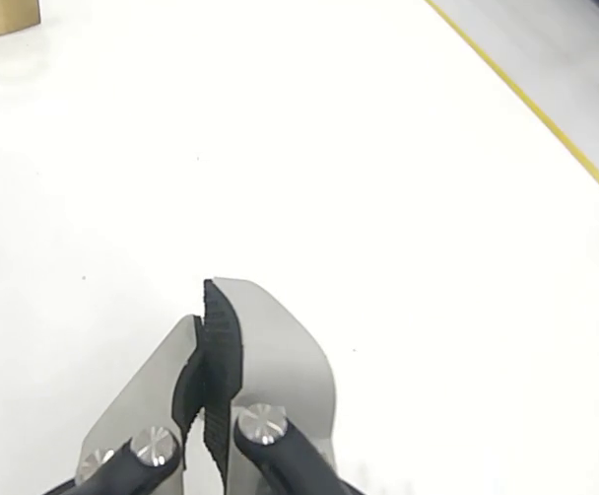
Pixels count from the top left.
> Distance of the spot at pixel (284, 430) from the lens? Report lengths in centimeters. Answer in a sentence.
I'd say 8.3 centimeters.
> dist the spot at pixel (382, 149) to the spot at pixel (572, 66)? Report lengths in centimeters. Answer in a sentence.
That's roughly 211.3 centimeters.
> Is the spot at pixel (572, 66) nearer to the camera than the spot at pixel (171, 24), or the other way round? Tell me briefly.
Should be the spot at pixel (171, 24).
